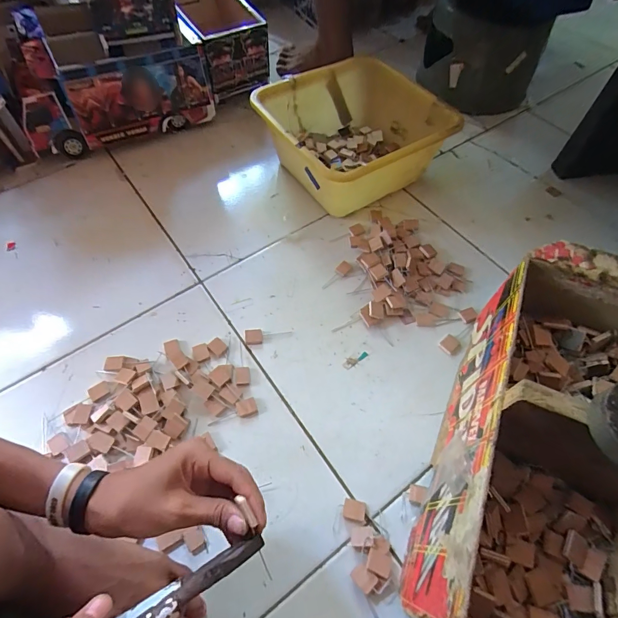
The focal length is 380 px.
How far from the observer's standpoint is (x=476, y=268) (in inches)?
23.70

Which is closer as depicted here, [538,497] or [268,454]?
[538,497]

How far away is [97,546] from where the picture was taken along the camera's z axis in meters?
0.374

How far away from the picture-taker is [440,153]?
754mm

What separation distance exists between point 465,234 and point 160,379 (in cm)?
52.7

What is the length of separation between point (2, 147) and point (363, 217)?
66.5cm

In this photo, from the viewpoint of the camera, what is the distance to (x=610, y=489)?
34.6 cm

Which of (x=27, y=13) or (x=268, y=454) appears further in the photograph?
(x=27, y=13)

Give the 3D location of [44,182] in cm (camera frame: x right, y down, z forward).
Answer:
(-49.2, -23.5, 70.6)

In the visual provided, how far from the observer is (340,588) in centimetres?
39.2

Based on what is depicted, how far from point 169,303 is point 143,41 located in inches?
18.51

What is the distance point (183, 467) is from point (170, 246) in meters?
0.392

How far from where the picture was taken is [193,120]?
754 mm

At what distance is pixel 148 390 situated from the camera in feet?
1.588

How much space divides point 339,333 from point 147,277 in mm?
314

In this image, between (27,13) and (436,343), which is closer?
(436,343)

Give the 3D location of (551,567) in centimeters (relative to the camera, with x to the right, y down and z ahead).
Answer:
(22.2, 23.6, 34.7)

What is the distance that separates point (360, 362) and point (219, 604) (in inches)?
12.21

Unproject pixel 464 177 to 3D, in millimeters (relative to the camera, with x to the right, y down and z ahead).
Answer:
(289, -245, 706)

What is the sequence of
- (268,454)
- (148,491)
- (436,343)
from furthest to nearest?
(436,343), (268,454), (148,491)

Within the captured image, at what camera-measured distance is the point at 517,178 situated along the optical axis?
703 mm

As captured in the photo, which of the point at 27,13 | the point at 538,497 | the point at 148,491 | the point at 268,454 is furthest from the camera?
the point at 27,13

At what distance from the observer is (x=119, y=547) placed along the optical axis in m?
0.385
